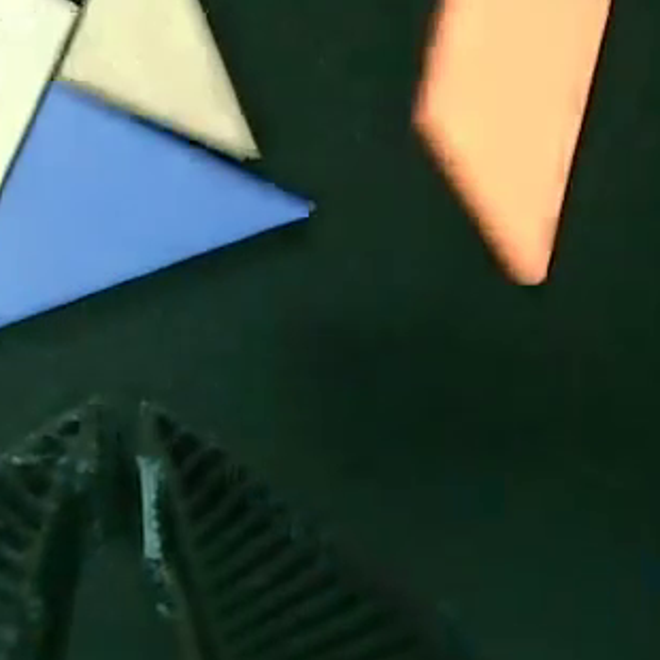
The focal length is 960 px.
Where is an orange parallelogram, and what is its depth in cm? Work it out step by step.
Location: (514, 47)
Endpoints: (431, 29), (595, 68)
Size in the image = sqrt((595 - 431)**2 + (68 - 29)**2) = 169 px
Real size ~ 2.9 cm
Distance from the camera = focal length * real size / size in the image = 960 * 2.9 / 169 = 16.5 cm
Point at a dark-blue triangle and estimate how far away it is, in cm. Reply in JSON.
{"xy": [109, 213], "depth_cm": 16.1}
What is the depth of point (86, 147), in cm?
15.9
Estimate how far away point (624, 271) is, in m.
0.175
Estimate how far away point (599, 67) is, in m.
0.169
